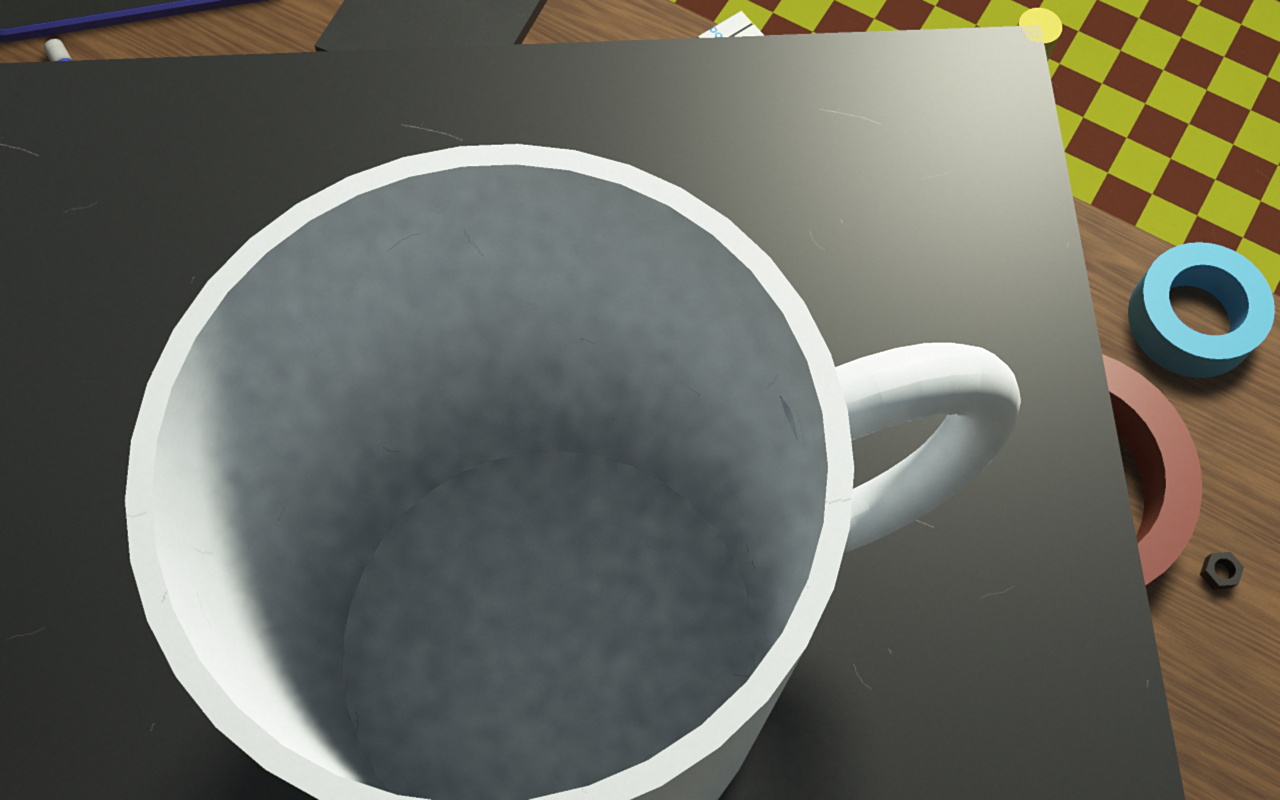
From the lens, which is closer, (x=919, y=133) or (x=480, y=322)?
(x=480, y=322)

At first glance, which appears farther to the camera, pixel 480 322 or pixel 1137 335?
pixel 1137 335

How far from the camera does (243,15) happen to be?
62.3cm

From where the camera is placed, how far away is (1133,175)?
1424 mm

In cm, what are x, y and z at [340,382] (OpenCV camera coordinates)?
(-4.6, -0.3, 20.8)

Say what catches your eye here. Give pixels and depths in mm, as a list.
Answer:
- nut (1228, 563): 521 mm

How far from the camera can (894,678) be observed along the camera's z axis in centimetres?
26.0

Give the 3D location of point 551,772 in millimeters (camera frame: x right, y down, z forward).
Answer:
(-16, 69, 250)

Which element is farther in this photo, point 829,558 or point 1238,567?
point 1238,567

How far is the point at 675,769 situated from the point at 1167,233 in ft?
4.531

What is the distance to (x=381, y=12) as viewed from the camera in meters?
0.614

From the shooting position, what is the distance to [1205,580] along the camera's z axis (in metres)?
0.522

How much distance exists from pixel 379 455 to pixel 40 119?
13.5 centimetres

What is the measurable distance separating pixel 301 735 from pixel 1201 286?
0.486m

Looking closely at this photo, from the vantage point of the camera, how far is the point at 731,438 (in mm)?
218

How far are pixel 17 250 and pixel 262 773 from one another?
128mm

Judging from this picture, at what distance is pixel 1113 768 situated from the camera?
0.832 feet

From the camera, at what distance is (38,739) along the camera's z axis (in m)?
0.256
